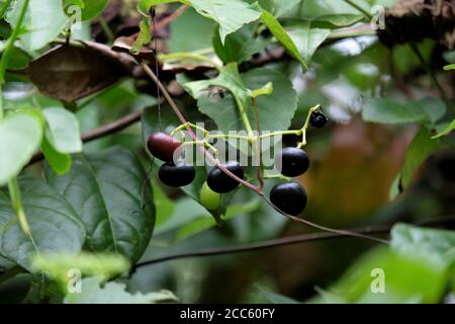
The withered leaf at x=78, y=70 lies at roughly 0.365 metres from the camera.
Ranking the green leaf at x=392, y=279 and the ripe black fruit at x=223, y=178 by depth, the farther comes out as the ripe black fruit.
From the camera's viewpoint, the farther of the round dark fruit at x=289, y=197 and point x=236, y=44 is point x=236, y=44.
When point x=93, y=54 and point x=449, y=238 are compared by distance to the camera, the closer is point x=449, y=238.
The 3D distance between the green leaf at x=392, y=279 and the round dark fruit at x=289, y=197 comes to 0.070 metres.
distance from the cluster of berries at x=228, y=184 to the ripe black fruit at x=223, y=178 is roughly 0.002 metres
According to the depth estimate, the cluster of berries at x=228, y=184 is 0.301 metres from the camera.
